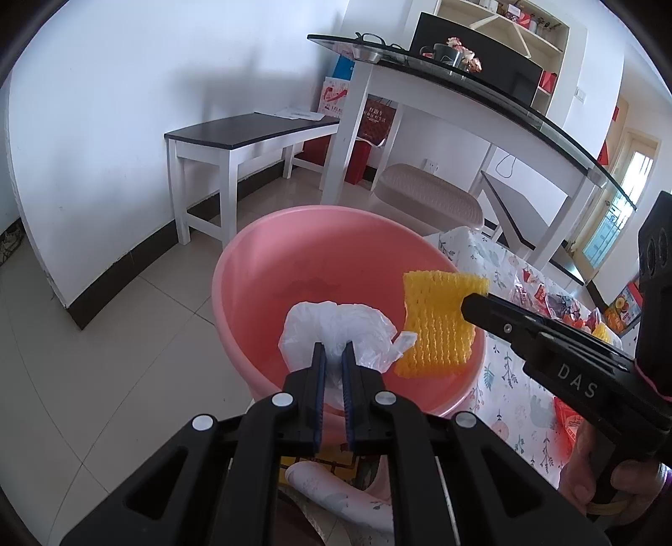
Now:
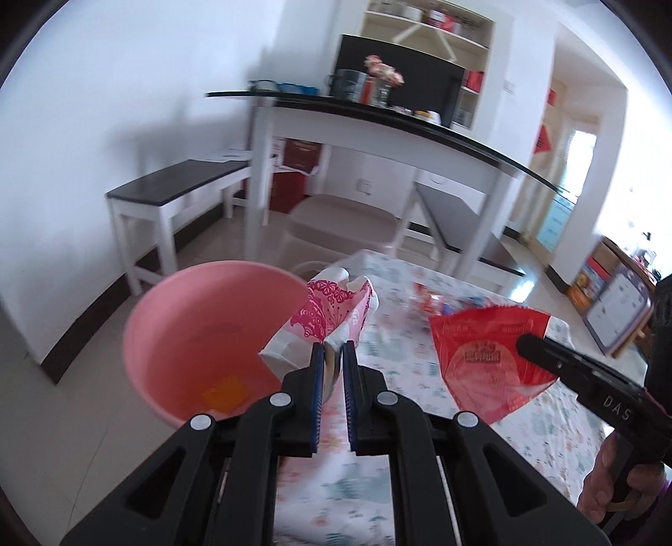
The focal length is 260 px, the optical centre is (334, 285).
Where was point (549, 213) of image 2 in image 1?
[598, 229]
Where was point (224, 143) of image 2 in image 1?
[291, 102]
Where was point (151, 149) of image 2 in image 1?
[218, 95]
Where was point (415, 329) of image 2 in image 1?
hidden
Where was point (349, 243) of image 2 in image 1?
[441, 217]
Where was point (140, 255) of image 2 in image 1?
[194, 201]
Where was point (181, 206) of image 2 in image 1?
[250, 154]
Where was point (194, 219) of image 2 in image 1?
[252, 174]
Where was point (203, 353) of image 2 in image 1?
[286, 312]
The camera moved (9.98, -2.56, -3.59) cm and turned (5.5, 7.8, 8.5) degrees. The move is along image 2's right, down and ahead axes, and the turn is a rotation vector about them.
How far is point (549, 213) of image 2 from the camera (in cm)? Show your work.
In image 1: (598, 229)
Lens distortion: too large to triangulate
Depth by eye ≈ 227.9 cm
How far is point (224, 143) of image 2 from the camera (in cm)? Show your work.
In image 1: (291, 102)
Lens distortion: too large to triangulate
Depth by eye ≈ 124.9 cm
